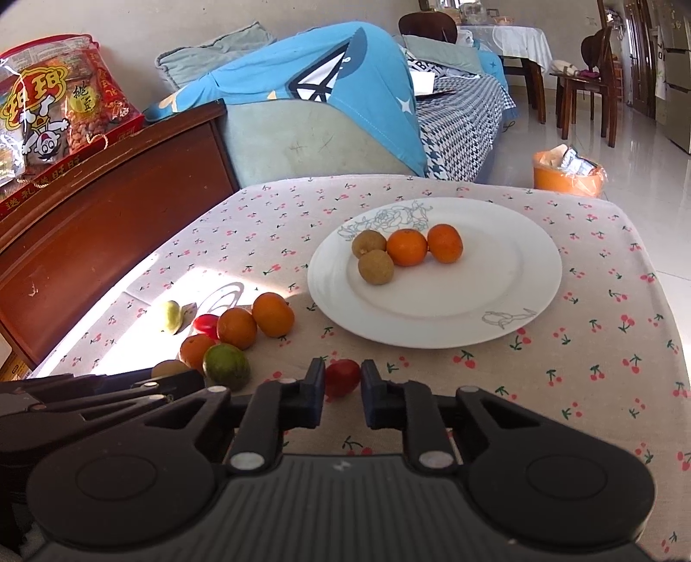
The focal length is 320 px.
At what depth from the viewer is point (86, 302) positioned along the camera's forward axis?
0.331m

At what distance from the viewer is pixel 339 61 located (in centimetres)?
33.1

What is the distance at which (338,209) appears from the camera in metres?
0.388

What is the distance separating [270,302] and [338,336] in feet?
0.176

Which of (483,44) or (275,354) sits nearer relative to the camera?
(275,354)

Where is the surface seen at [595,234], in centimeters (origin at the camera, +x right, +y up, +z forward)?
(25.2, 5.7, 24.1)

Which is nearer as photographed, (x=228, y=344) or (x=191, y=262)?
(x=228, y=344)

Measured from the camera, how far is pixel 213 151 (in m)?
0.479

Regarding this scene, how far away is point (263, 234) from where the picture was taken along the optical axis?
37.6cm

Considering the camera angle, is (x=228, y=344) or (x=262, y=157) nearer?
(x=228, y=344)

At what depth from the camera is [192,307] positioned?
28.6 cm

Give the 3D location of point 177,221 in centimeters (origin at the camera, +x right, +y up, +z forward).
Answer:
(-25.3, 11.0, 44.6)

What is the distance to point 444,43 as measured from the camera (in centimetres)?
132.4

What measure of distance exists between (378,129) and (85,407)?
0.407 meters

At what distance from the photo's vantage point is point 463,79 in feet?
4.129

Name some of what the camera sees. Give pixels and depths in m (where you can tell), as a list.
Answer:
- snack bag [56,117]
- small red tomato [341,377]: 0.144 m
- orange bin [568,171]: 0.539 m
- white plate [518,276]: 0.215 m
- blue cover [329,86]: 0.359 m

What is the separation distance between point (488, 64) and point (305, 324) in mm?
1925

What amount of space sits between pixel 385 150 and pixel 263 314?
0.285 meters
